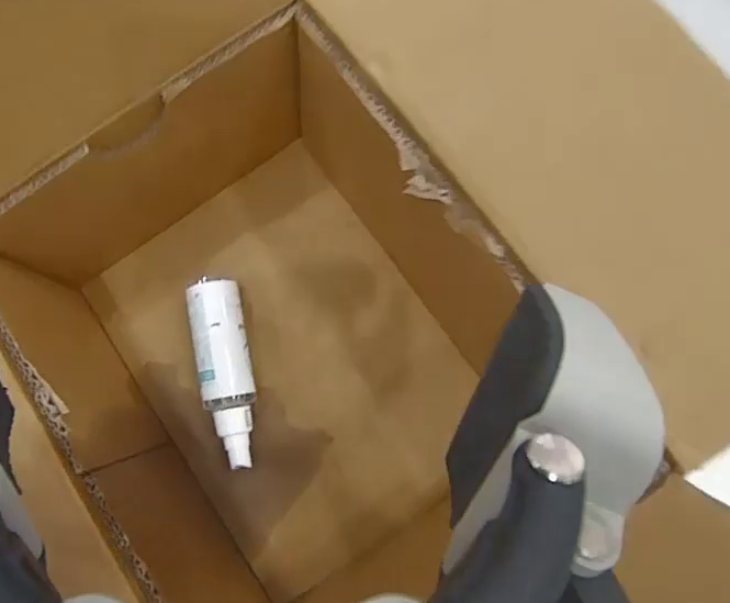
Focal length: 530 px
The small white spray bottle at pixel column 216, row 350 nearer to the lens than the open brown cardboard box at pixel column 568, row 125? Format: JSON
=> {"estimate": false}
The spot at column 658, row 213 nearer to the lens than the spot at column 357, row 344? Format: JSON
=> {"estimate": true}
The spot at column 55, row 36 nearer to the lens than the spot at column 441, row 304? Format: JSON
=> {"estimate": true}
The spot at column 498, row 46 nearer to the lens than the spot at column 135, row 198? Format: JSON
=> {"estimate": true}
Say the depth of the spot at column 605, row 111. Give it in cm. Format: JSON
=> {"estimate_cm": 25.8}
